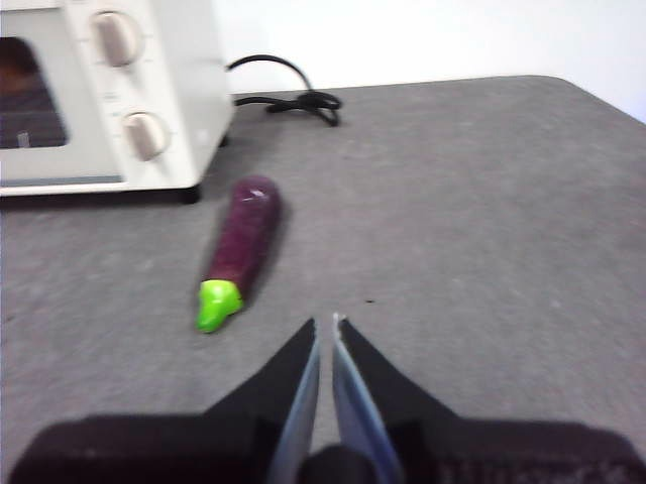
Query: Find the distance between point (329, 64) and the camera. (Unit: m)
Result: About 0.742 m
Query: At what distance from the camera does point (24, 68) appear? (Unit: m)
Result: About 0.351 m
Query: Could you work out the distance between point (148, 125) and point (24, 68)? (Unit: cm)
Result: About 9.9 cm
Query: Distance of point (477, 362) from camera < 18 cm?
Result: No
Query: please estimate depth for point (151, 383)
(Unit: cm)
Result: About 26.4 cm
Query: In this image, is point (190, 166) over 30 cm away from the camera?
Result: Yes
